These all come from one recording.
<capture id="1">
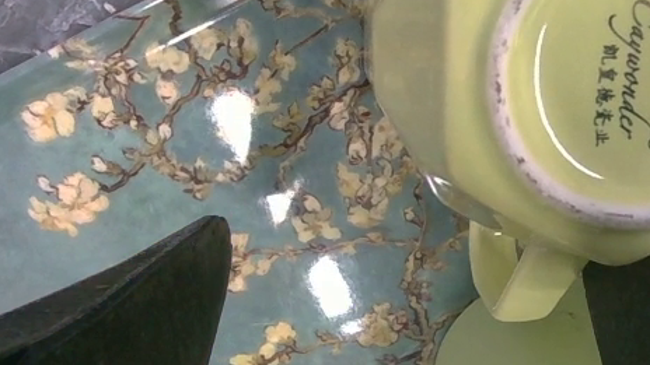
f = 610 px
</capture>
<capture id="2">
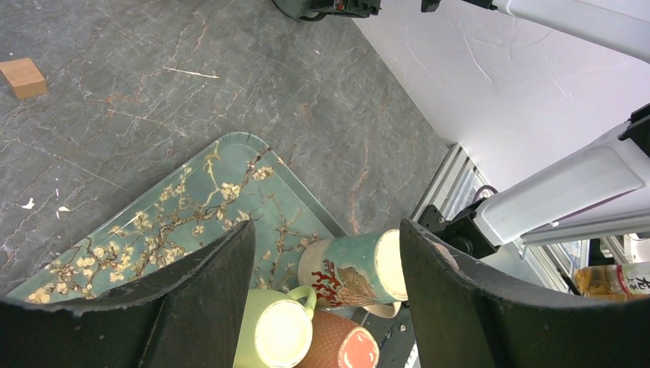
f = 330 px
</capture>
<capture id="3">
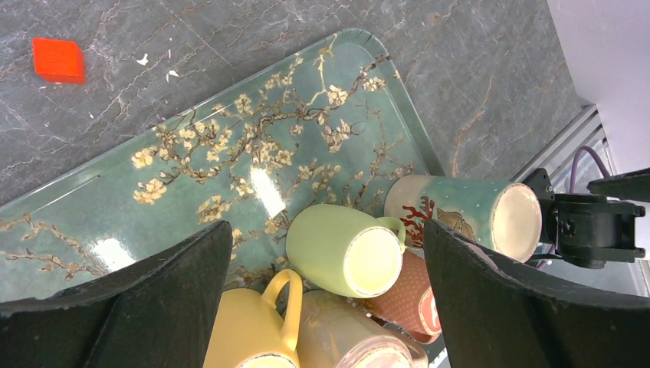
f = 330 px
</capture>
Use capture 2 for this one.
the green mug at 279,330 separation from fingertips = 183 millimeters
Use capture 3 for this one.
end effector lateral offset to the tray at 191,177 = left 123 millimeters
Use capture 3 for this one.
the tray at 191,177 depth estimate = 300 millimeters
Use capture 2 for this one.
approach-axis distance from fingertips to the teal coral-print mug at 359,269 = 71 millimeters
